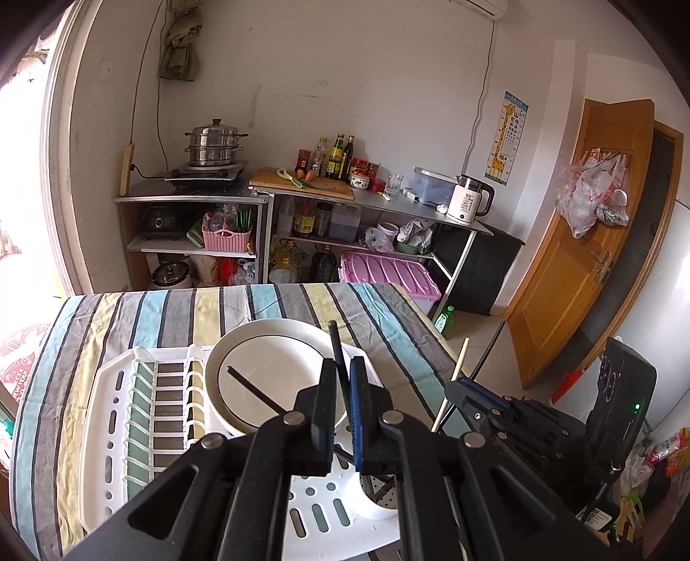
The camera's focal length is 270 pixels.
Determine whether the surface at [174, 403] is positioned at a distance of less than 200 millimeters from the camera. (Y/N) N.
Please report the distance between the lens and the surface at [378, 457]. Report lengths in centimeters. About 6.7 centimeters.
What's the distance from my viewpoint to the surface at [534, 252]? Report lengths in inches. About 64.4 inches.
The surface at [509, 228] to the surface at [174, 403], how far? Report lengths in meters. About 2.241 meters.
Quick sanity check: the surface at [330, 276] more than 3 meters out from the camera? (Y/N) N.
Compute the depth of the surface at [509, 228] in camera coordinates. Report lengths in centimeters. About 174.2 centimeters.
